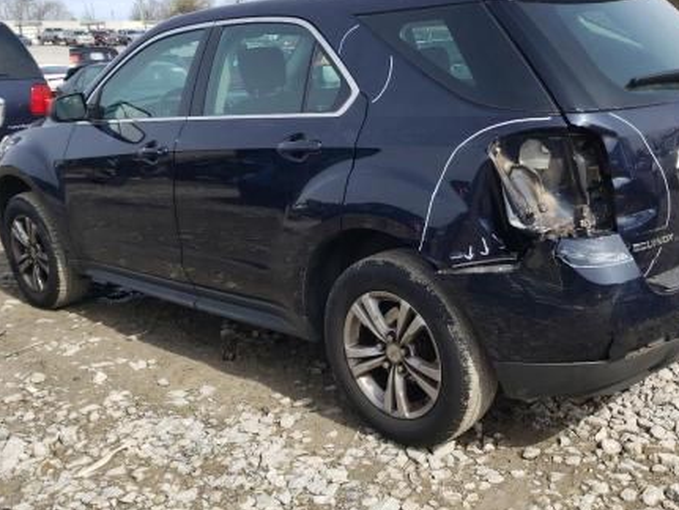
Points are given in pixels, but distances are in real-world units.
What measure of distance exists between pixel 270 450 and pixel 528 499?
3.46 feet

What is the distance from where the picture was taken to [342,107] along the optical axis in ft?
10.2

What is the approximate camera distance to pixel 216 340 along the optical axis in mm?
4466

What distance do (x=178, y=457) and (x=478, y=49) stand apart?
199cm

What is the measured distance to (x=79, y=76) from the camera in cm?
1178

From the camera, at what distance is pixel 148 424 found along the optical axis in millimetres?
3557

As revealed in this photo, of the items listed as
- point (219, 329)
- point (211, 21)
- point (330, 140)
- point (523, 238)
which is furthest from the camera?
point (219, 329)

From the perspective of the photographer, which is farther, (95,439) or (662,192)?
(95,439)

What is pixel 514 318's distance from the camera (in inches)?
104

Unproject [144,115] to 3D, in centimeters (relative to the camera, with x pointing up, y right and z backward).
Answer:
(73, -101, -412)

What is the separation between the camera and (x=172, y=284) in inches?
162

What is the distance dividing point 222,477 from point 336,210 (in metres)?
1.12

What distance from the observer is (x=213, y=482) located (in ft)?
10.0

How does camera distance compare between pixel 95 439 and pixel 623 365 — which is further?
pixel 95 439

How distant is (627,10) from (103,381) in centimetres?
302

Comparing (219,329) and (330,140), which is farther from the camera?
(219,329)

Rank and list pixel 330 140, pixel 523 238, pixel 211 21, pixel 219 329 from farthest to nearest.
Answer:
pixel 219 329, pixel 211 21, pixel 330 140, pixel 523 238

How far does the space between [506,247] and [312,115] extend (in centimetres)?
107

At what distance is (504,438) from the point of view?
10.4ft

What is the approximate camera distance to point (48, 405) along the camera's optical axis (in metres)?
3.82

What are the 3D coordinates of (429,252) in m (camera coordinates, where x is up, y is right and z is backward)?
(0.01, 0.32, -2.80)

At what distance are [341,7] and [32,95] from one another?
573cm

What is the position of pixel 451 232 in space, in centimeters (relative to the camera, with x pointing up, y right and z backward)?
(8, 39, -272)
